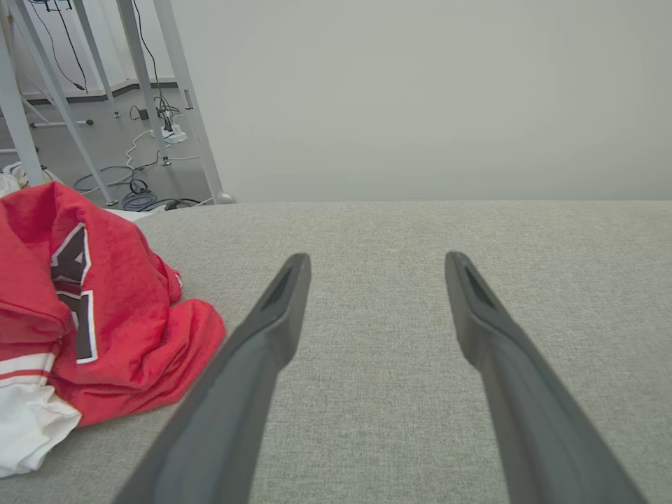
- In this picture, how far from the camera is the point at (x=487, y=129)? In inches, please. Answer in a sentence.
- As far as I can tell, the point at (x=487, y=129) is 23 inches from the camera.
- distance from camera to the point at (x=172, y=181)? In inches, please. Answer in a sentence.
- In camera coordinates, the point at (x=172, y=181) has a depth of 57 inches.
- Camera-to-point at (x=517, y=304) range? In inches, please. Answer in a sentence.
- The z-distance from the camera to the point at (x=517, y=304) is 11 inches.
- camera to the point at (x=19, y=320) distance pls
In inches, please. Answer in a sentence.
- The z-distance from the camera to the point at (x=19, y=320) is 8 inches.
